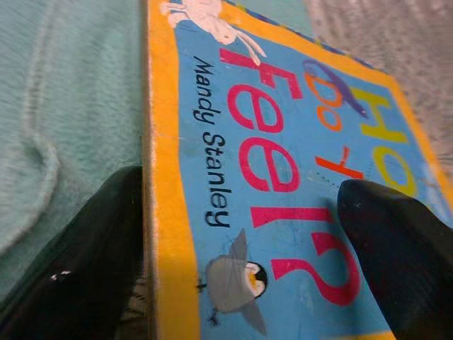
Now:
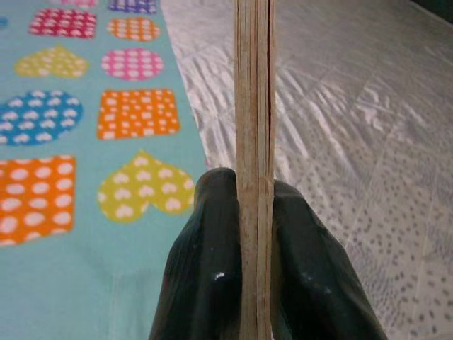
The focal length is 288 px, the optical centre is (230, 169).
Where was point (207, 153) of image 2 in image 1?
out of view
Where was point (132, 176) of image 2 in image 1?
out of view
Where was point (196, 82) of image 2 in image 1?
out of view
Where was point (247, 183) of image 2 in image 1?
moved
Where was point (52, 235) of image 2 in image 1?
out of view
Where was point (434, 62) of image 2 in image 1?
out of view
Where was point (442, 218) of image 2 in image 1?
out of view
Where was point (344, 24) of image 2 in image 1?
out of view
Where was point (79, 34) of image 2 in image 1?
out of view
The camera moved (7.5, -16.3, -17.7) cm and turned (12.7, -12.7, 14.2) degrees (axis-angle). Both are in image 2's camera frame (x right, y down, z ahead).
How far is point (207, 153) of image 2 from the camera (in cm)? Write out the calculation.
Match in image 1: out of view, so can't triangulate
Depth ~ 46.3 cm
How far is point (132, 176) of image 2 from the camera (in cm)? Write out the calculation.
Match in image 1: out of view, so can't triangulate
Depth ~ 40.5 cm
